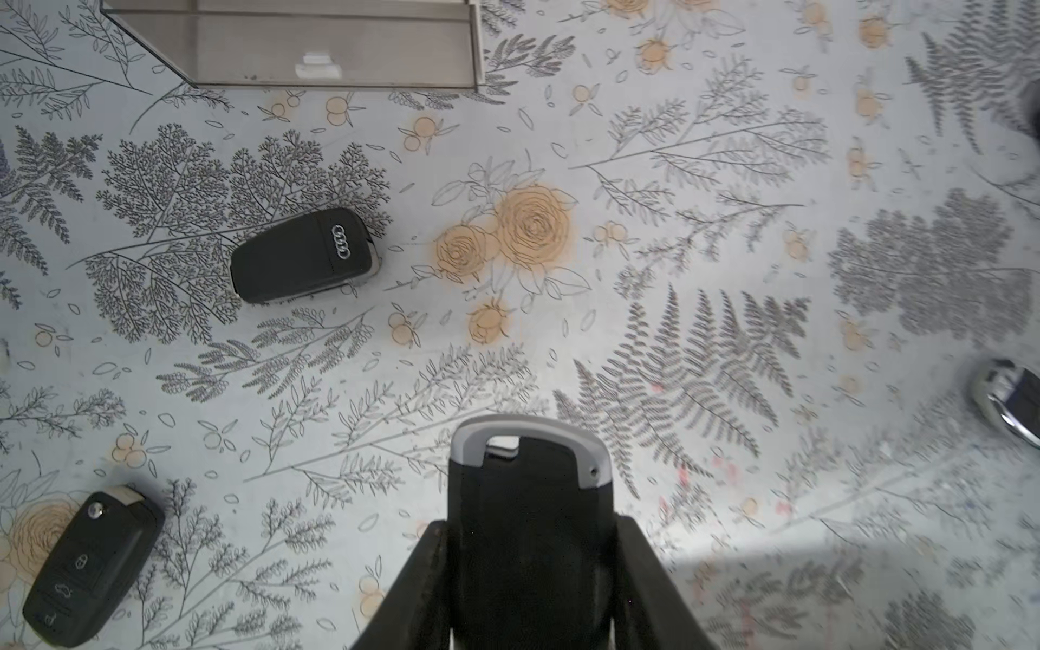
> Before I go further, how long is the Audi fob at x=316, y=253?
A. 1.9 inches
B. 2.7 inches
B
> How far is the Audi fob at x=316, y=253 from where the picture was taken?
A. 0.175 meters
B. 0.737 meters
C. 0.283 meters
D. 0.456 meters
A
